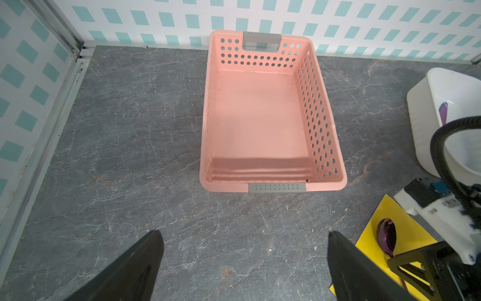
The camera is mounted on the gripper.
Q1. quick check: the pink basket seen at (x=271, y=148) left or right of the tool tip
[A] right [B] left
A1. A

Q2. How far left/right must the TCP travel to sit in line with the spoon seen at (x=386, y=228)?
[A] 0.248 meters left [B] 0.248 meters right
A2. B

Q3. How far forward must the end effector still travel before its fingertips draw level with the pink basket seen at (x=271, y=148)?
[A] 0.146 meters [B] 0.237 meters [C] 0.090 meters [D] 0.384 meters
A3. B

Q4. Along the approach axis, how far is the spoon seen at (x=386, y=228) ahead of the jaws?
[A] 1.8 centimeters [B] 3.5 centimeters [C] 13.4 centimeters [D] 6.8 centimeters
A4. C

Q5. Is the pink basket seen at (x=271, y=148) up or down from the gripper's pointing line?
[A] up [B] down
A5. B

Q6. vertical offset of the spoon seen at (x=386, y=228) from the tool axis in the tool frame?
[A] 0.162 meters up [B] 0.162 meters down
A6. B

